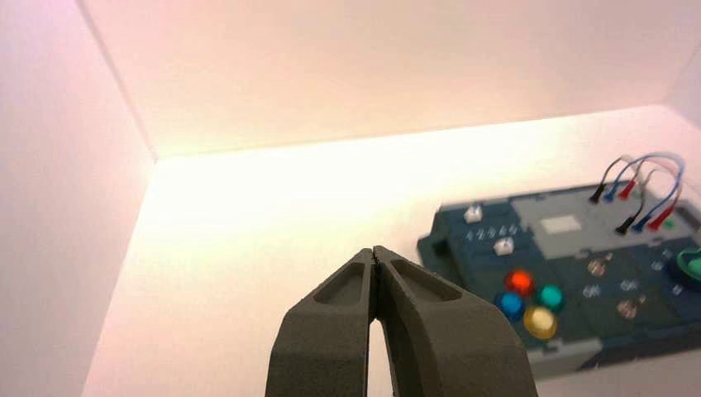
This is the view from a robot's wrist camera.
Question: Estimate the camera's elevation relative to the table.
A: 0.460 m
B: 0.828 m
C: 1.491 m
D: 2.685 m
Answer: A

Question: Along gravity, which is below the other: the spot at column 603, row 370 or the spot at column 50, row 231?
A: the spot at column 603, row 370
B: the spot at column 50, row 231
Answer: A

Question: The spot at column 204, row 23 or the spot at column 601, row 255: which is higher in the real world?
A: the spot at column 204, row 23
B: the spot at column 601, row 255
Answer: A

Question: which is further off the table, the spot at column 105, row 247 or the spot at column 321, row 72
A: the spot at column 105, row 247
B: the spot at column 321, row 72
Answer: B

